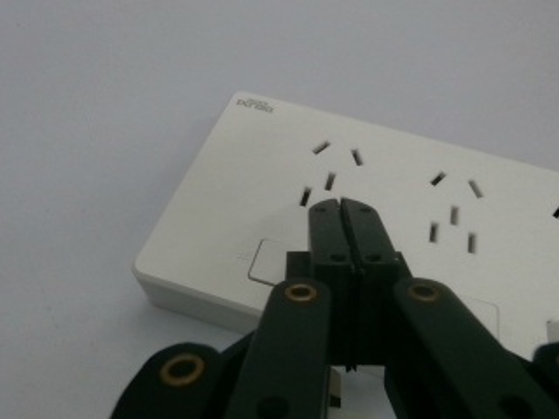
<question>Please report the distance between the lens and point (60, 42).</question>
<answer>About 20.6 centimeters from the camera.</answer>
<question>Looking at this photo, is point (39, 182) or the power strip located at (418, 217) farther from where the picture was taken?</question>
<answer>Point (39, 182), I'd say.</answer>
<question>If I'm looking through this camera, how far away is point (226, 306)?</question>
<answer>Somewhere near 10.9 centimeters.</answer>
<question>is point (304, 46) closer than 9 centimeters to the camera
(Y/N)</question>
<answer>N</answer>
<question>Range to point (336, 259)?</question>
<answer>I'd say 8.1 centimeters.</answer>
